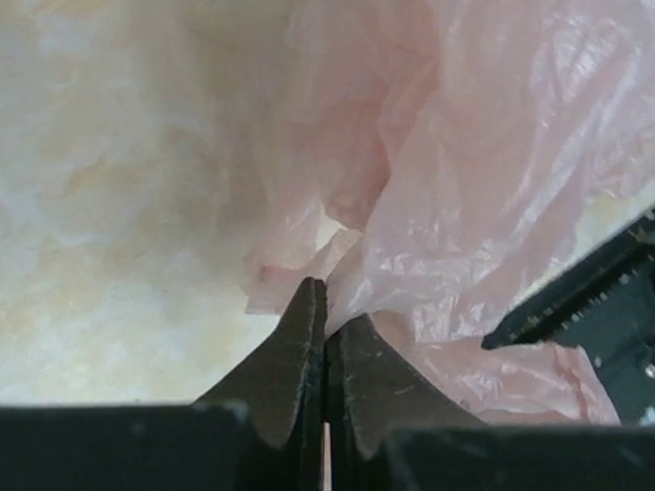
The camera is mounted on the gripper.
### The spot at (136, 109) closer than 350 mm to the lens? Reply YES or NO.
YES.

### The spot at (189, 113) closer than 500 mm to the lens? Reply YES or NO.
YES.

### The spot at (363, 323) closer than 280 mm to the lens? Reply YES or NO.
YES.

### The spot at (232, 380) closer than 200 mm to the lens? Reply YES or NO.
YES.

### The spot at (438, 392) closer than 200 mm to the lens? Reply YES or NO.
YES.

